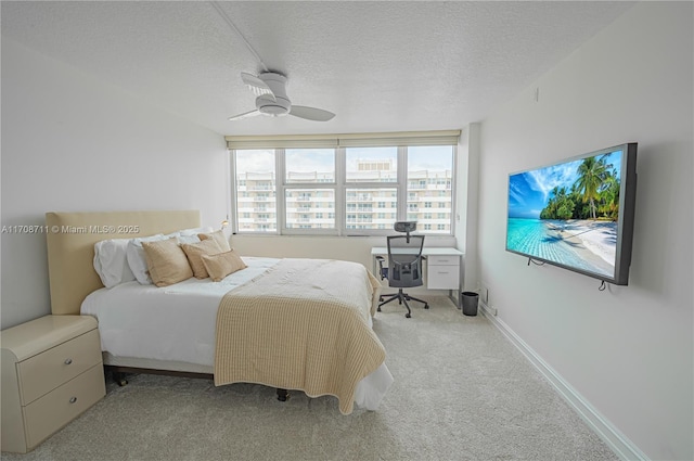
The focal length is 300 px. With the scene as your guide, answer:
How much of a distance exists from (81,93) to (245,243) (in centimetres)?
266

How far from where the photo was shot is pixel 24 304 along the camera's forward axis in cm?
200

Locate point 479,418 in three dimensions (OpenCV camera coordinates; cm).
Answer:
(83, 117, 185)

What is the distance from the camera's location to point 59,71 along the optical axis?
2184 mm

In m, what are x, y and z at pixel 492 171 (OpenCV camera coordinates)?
(1.64, -0.66, 3.33)

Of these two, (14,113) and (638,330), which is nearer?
(638,330)

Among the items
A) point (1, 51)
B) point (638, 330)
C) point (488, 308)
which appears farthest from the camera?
point (488, 308)

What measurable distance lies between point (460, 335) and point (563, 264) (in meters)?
1.41

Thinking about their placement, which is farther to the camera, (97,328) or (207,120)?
(207,120)

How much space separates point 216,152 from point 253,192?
0.80 metres

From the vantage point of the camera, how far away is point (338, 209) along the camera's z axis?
462cm

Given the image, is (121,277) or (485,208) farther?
(485,208)

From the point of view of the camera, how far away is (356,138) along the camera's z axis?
4305 mm

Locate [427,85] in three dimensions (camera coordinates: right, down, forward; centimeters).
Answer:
(69, -124, 253)

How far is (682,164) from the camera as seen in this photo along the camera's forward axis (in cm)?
131

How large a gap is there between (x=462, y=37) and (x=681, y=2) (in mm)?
943

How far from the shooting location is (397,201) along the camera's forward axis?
4531 millimetres

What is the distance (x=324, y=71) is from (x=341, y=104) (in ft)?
2.61

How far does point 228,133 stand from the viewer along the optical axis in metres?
4.35

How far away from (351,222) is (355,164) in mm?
902

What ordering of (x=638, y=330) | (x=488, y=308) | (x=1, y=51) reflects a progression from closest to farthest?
(x=638, y=330) < (x=1, y=51) < (x=488, y=308)

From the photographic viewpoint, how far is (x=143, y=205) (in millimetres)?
2973

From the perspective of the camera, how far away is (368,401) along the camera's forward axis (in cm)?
184
